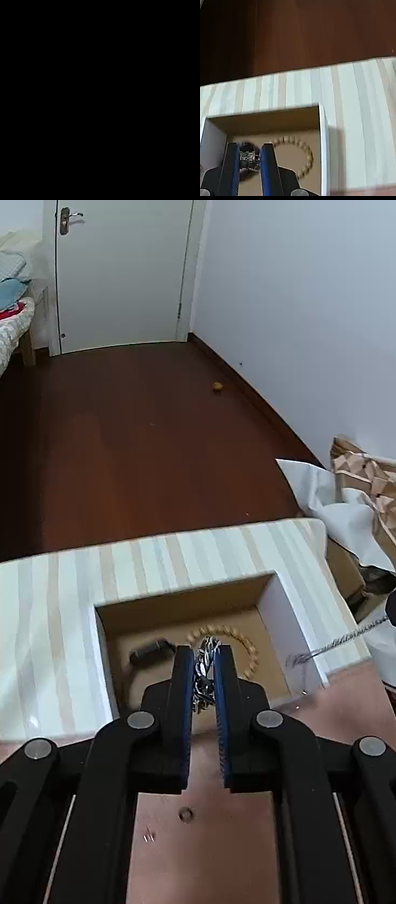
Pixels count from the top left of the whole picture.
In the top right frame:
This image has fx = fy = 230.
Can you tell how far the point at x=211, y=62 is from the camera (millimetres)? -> 1150
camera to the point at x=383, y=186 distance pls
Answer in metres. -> 0.285
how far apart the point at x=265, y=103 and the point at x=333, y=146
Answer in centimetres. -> 14.2
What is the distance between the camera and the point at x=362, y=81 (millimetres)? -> 376
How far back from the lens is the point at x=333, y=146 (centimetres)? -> 33.4
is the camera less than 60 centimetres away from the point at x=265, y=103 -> Yes
